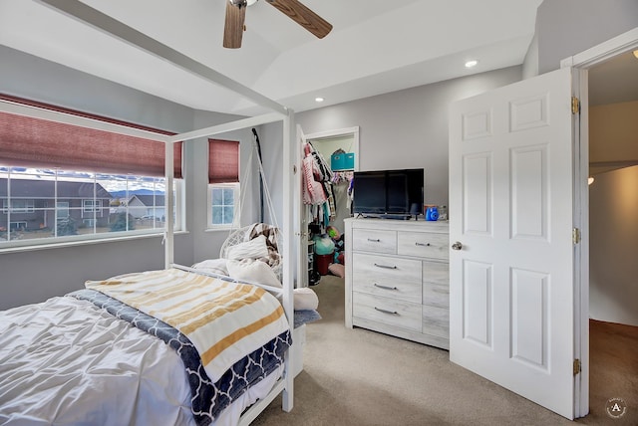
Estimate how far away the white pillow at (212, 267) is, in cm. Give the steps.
Edges: (192, 265), (227, 272)
Physical size ≈ 32.6 cm
Size in pixels = sqrt((227 - 192)^2 + (272 - 265)^2) = 36 px
Focal length ≈ 270 px
Depth = focal length * physical size / size in pixels = 270 * 32.6 / 36 = 244.5 cm
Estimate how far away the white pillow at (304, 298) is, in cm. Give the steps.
Edges: (293, 298), (318, 298)
Physical size ≈ 16.9 cm
Size in pixels = 318 - 293 = 25 px
Depth = focal length * physical size / size in pixels = 270 * 16.9 / 25 = 182.5 cm
